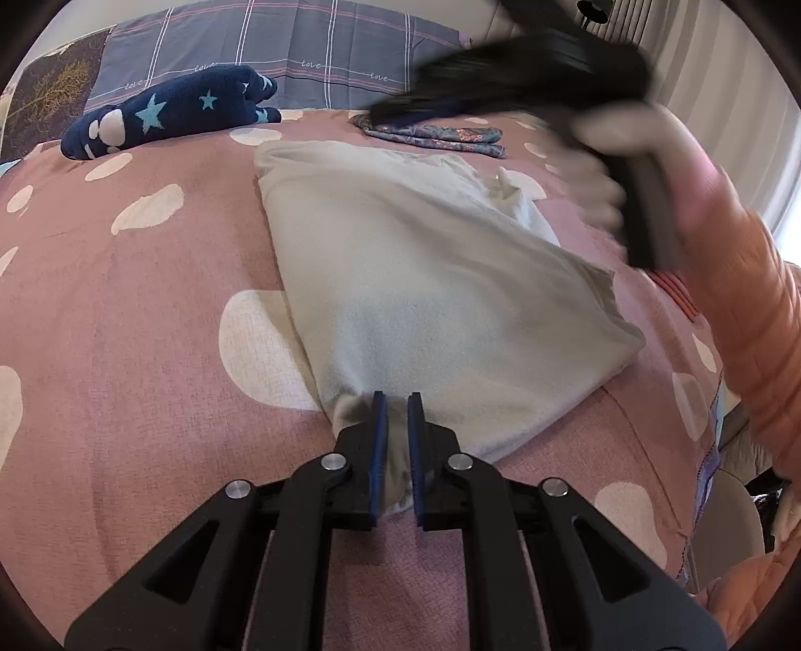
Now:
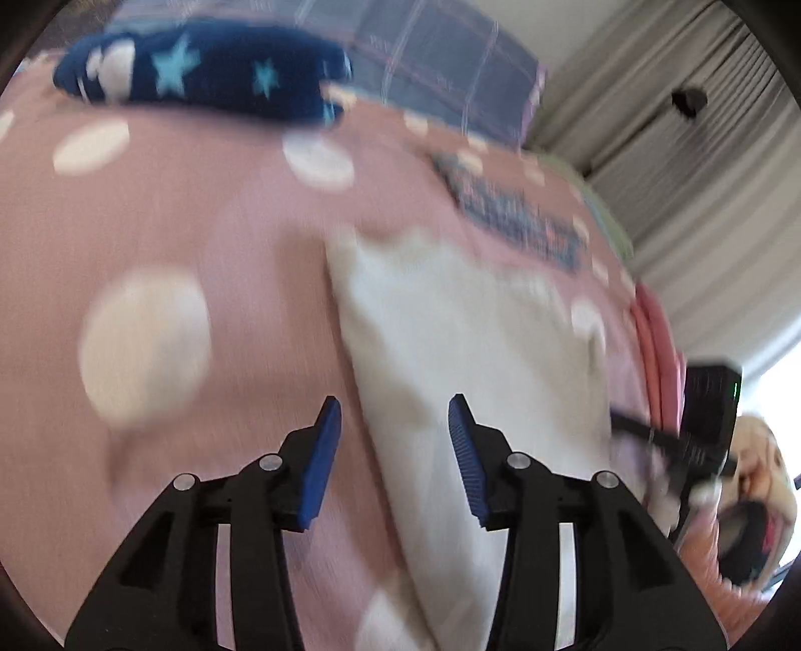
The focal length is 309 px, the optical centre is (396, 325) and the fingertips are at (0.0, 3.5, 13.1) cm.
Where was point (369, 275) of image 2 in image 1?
[279, 165]
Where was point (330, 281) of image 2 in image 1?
[257, 183]
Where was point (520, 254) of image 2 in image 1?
[428, 148]
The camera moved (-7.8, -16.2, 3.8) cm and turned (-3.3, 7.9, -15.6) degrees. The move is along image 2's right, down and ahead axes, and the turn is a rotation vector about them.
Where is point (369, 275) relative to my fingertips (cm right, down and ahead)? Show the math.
In image 1: (279, 165)
Lens distortion: too large to triangulate
Depth by eye ≈ 18.1 cm
Right of the camera = (x - centre x) · depth / focal length = (369 - 396) · 18.1 / 309 = -1.6 cm
Down from the camera = (y - centre y) · depth / focal length = (275 - 325) · 18.1 / 309 = -2.9 cm
From the fingertips = (right, down, depth) - fingertips = (-1.6, -2.9, 18.1) - (0.0, 3.5, 13.1) = (-1.6, -6.4, 5.0) cm
Would closing now pinch that exact spot? no
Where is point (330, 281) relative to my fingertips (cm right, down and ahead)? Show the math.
In image 1: (257, 183)
Lens distortion: too large to triangulate
Depth by eye ≈ 17.5 cm
Right of the camera ≈ -3.9 cm
Down from the camera ≈ -2.6 cm
From the fingertips = (right, down, depth) - fingertips = (-3.9, -2.6, 17.5) - (0.0, 3.5, 13.1) = (-3.9, -6.1, 4.4) cm
Would closing now pinch that exact spot? no
